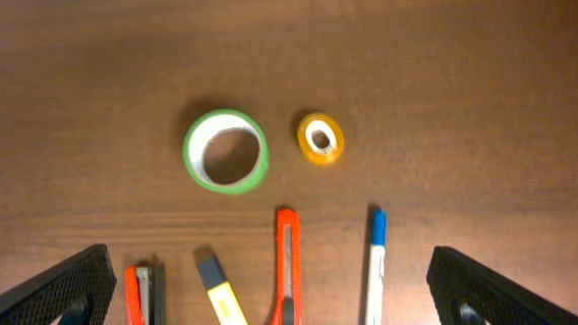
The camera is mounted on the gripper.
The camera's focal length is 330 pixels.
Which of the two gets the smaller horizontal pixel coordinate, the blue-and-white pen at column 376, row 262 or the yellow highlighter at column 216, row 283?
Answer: the yellow highlighter
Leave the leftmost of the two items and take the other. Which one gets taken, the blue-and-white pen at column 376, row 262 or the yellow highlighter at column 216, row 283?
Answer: the blue-and-white pen
